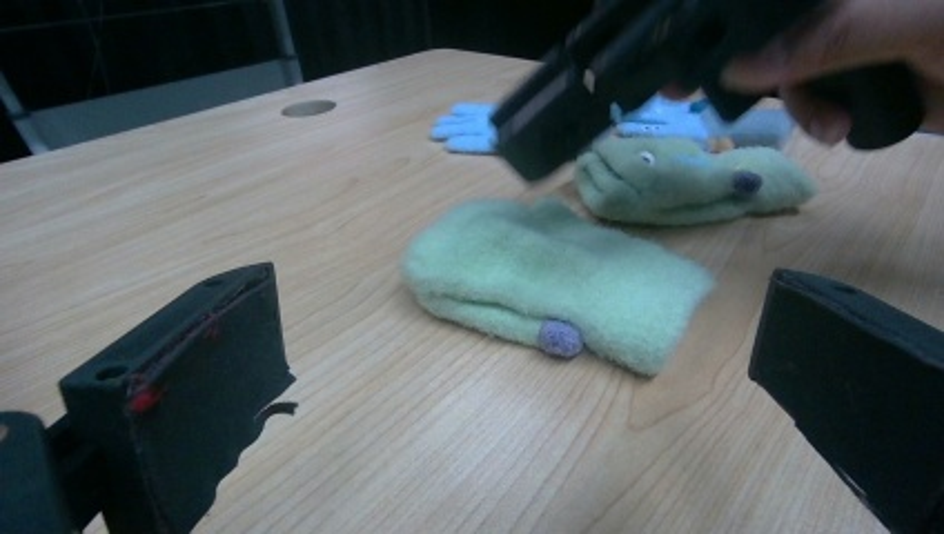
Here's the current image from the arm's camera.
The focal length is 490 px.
What's the biggest dimension of the green mitten at pixel (535, 277)? A rough figure will do. Reply in plain English.
The object referred to as the green mitten at pixel (535, 277) is roughly 105 mm long.

